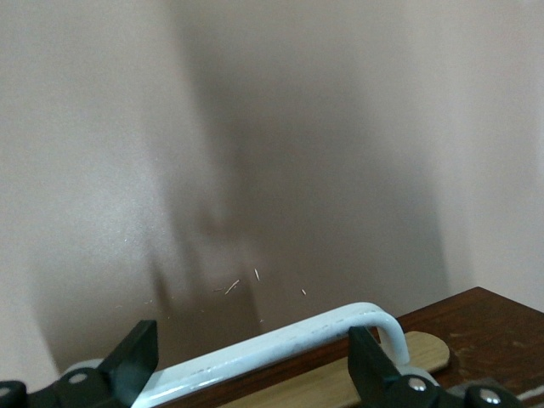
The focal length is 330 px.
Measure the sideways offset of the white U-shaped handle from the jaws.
Left by 2.8 centimetres.
